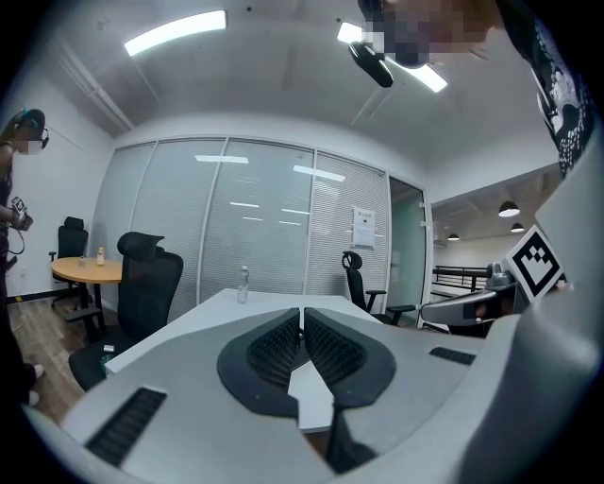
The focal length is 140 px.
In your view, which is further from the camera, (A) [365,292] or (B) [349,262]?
(A) [365,292]

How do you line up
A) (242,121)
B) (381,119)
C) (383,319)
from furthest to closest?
(381,119)
(242,121)
(383,319)

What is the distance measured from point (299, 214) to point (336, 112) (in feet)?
5.934

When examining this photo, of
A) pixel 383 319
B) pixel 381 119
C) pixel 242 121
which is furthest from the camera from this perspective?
pixel 381 119

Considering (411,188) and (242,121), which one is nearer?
(242,121)

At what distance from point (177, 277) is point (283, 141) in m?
1.716

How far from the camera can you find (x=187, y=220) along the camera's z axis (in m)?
1.254

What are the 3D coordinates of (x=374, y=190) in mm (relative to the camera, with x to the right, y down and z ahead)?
(989, -674, 1704)

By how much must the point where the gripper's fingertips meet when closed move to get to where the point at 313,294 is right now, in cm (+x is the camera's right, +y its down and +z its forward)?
(14.0, 50.4, 132.2)

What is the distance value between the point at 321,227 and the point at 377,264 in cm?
84.3

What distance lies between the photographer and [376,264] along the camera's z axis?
160.9cm

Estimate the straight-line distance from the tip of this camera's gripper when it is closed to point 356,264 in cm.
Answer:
116.7

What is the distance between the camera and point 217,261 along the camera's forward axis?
1288 mm

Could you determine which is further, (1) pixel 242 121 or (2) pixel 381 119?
(2) pixel 381 119

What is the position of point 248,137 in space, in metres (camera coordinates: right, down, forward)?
(-0.607, -1.240, 1.428)

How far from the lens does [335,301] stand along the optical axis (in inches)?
40.15

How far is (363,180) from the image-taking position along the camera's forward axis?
168.6 cm

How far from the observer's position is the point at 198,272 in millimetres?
1232

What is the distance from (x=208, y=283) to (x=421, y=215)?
10.402 feet

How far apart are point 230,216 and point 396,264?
238.6 cm

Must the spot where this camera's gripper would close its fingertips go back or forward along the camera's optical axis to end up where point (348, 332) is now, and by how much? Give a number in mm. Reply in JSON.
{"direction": "back", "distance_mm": 43}

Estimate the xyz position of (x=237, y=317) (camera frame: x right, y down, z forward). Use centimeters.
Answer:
(-30.2, 36.9, 61.2)

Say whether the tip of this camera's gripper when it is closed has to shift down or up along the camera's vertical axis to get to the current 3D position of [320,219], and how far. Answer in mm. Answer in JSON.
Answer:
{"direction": "up", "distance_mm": 286}

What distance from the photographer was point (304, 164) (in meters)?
1.545

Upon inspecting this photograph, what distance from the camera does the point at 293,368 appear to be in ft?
1.079

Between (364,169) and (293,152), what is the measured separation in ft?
3.213

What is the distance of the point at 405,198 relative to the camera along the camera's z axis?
2.058 metres
